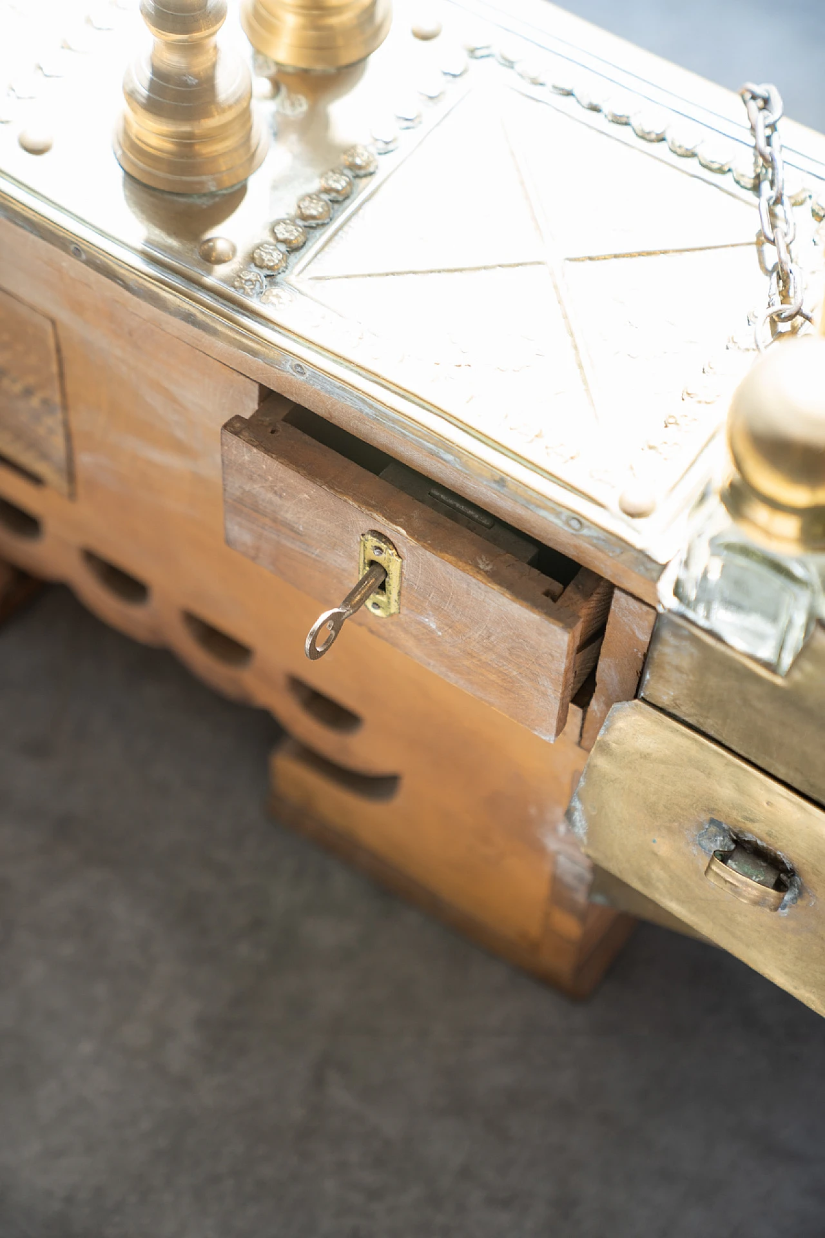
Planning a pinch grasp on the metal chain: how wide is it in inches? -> ~0.5 in
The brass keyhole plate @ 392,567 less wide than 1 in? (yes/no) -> yes
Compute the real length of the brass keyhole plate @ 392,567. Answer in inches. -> ~1.2 in
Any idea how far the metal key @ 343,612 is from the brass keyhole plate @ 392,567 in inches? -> ~0.9 in
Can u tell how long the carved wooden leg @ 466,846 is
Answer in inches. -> ~6.8 in
